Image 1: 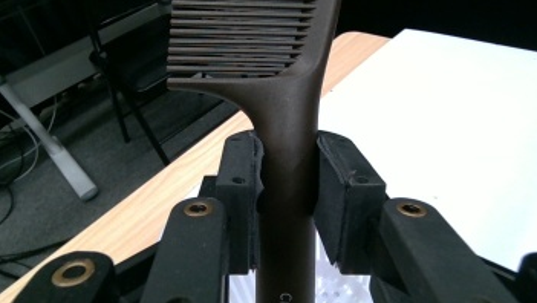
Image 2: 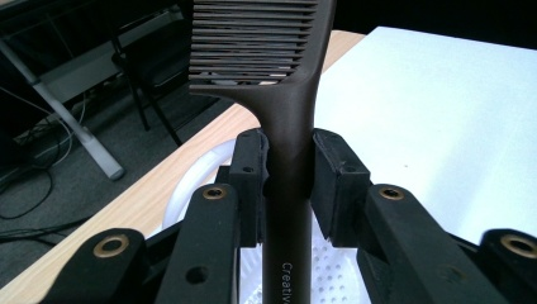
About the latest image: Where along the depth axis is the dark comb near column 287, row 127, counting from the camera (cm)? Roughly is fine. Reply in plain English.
Seen from the camera, the dark comb near column 287, row 127 lies at a depth of 9 cm.
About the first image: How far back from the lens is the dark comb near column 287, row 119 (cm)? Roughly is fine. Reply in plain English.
The image puts the dark comb near column 287, row 119 at a depth of 9 cm.
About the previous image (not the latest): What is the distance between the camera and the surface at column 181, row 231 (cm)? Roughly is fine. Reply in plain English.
The camera is separated from the surface at column 181, row 231 by 6 cm.
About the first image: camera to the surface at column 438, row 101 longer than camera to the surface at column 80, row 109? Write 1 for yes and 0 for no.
0
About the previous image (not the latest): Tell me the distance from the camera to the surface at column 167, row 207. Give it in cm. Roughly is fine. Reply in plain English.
Along the camera's viewing axis, the surface at column 167, row 207 is 35 cm out.
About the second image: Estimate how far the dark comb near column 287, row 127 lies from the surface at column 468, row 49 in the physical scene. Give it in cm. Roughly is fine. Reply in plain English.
The distance from the surface at column 468, row 49 to the dark comb near column 287, row 127 is 45 cm.
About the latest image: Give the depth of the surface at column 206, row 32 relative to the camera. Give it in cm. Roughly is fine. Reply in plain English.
The depth of the surface at column 206, row 32 is 9 cm.
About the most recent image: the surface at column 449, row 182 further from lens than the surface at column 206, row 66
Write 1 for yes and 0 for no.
1
